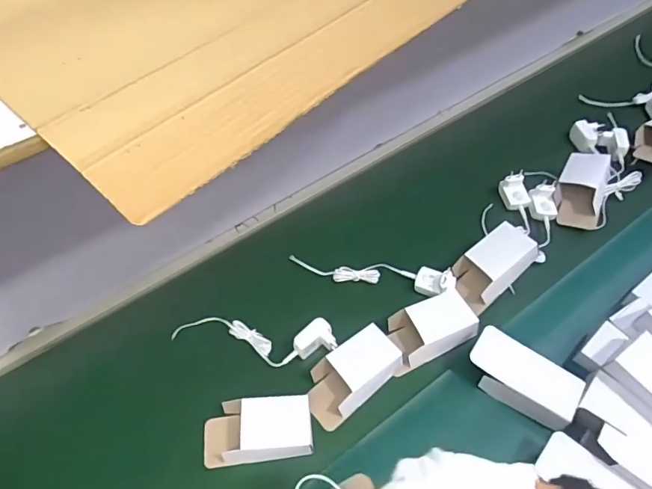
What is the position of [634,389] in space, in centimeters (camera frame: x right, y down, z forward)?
(39.3, 18.5, 59.6)

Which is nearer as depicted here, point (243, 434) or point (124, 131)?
point (124, 131)

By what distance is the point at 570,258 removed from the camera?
0.780m

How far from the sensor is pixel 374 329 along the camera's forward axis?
67.8 centimetres

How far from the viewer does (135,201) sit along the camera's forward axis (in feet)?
0.988

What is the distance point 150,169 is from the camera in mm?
315

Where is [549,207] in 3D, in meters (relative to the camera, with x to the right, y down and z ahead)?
(0.396, -0.066, 0.830)

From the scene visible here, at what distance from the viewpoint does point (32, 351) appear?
2.370 ft

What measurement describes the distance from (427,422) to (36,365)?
55.6 cm

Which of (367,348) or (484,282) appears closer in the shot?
(367,348)

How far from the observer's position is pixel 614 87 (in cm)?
104.1

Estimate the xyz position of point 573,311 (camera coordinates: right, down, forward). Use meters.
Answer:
(0.380, 0.103, 0.718)

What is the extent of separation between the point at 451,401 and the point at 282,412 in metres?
0.239

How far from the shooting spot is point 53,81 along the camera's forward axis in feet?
1.215

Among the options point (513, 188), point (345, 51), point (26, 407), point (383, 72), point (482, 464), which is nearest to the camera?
point (482, 464)

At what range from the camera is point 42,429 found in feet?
2.135

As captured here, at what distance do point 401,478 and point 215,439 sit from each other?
35.5 centimetres

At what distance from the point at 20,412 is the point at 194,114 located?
54.2 centimetres

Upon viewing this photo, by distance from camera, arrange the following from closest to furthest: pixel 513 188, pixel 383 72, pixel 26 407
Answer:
pixel 26 407 < pixel 513 188 < pixel 383 72

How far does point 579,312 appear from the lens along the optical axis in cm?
71.6

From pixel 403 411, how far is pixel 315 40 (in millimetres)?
506

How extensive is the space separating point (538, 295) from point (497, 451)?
246mm

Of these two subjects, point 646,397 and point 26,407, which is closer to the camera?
point 646,397
